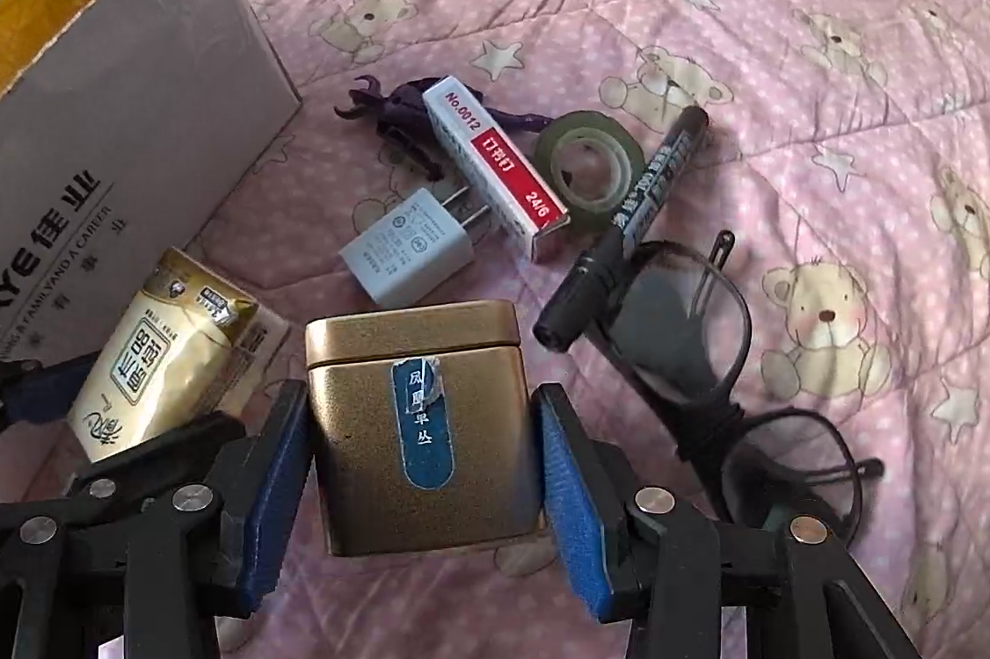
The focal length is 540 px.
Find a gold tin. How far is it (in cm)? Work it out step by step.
Location: (392, 490)
Edge pixels: (319, 440), (528, 417)
Apparent span = sqrt((528 - 319)^2 + (440 - 417)^2) = 210 px
Physical span: about 4.3 cm
Depth = focal length * physical span / apparent span = 540 * 4.3 / 210 = 11.1 cm
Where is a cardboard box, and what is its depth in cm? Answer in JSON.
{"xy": [84, 113], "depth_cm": 16.8}
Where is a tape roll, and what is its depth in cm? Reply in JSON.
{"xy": [588, 156], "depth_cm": 20.4}
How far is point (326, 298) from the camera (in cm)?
21.7
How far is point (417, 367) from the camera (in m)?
0.11
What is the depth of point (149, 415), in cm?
13.4
